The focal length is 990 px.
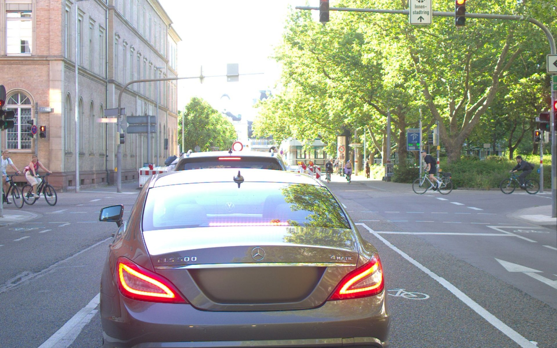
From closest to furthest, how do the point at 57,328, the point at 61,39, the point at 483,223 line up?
the point at 57,328, the point at 483,223, the point at 61,39

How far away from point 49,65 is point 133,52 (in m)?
18.3

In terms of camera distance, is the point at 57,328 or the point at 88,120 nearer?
the point at 57,328

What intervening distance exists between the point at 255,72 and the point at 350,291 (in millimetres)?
42374

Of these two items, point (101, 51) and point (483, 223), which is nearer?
point (483, 223)

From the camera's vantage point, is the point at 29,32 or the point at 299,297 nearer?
the point at 299,297

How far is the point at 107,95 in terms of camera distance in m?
53.9

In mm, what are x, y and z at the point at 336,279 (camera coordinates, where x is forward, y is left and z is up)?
(5746, -347, -629)

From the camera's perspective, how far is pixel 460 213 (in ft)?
92.6

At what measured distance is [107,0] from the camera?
2108 inches

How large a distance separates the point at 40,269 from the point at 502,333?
7454 mm

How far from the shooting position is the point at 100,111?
52.7 meters

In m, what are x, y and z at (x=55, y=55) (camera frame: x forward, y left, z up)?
(44.23, 9.83, 5.06)

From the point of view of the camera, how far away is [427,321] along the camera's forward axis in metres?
9.49

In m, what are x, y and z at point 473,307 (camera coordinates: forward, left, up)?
(10.51, -2.08, -1.44)

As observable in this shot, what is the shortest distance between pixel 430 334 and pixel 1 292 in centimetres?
543

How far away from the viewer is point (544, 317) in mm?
9823

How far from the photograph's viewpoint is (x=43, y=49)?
44.4 m

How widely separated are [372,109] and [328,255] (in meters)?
64.9

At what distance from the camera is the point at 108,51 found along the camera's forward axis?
5403 centimetres

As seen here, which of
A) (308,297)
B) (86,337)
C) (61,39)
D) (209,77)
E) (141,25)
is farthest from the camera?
(141,25)

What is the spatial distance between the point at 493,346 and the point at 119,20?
50658 mm

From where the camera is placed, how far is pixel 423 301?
10.8m
